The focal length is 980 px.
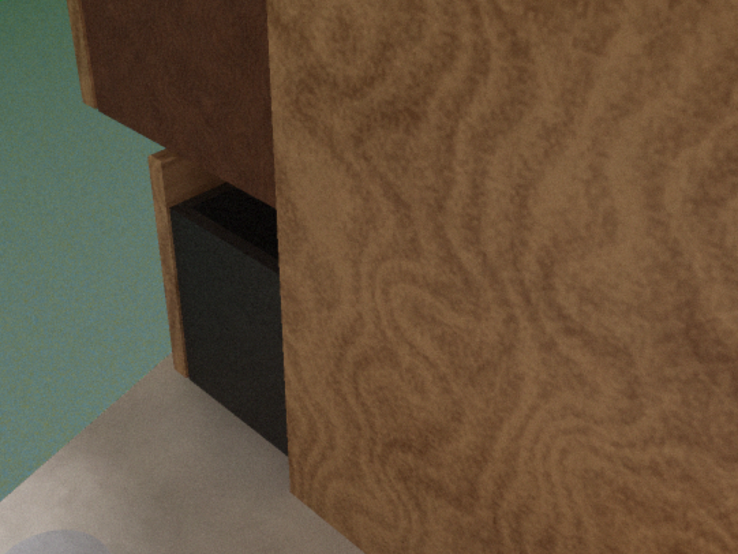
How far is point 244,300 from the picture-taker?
49.5 cm

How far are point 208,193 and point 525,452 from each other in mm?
240

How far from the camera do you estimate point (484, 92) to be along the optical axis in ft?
1.016

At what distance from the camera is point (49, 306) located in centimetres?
222.2

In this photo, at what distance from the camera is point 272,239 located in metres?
0.571

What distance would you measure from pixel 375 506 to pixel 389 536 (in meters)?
0.016

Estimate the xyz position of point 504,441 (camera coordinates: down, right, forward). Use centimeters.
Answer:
(6.2, 5.1, 37.5)

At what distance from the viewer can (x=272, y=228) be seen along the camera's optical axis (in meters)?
0.567

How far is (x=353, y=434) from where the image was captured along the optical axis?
0.450 meters

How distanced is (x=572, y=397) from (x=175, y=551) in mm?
240

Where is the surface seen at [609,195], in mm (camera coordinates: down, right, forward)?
(-24, 71, 293)

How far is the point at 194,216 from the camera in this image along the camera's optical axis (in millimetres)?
505

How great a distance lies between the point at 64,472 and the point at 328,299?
0.677 ft

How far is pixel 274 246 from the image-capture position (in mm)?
575

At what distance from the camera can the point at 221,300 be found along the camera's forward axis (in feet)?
1.683

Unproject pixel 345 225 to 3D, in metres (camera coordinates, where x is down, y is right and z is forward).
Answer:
(-0.020, -0.009, 0.390)
